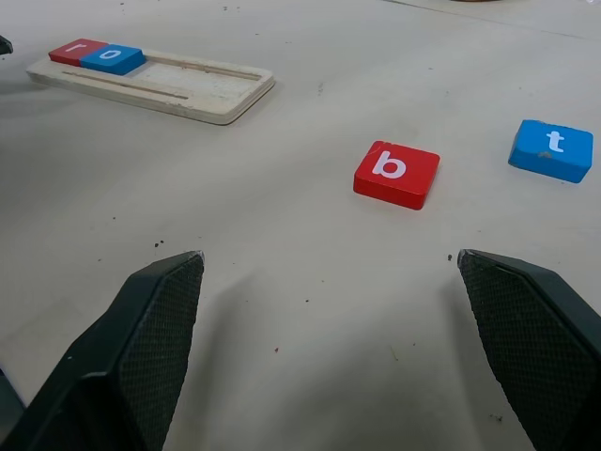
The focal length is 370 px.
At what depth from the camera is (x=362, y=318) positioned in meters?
0.120

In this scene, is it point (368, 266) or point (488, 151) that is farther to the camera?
point (488, 151)

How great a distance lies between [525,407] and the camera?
7.4 centimetres

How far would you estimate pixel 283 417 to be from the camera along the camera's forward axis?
0.100 m

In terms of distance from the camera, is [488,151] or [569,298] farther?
[488,151]

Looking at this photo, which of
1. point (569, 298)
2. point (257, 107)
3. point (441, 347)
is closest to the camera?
point (569, 298)

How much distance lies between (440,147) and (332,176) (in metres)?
0.059

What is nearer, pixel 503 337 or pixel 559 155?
pixel 503 337

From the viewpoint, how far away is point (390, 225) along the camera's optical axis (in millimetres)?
150

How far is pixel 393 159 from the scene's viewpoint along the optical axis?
0.537 ft

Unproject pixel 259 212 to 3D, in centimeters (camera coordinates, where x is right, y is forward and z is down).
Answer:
(-1.5, 15.5, -0.5)

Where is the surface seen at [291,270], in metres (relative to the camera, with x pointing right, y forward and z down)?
(-0.001, 0.134, 0.016)

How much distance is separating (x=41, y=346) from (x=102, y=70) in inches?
7.77

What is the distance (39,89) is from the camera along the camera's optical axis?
24.9 cm

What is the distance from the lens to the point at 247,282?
5.16 inches

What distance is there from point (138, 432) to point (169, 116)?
0.621ft

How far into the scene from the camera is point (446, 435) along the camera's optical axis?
9.5 cm

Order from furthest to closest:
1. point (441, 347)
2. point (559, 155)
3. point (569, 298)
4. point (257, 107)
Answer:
point (257, 107) > point (559, 155) > point (441, 347) > point (569, 298)

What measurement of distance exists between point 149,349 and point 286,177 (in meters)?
0.116

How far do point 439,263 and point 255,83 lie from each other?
156mm

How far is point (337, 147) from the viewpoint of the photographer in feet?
0.612

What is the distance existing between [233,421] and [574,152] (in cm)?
17.8

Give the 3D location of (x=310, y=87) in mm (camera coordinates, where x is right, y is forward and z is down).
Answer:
(9, 232, -86)
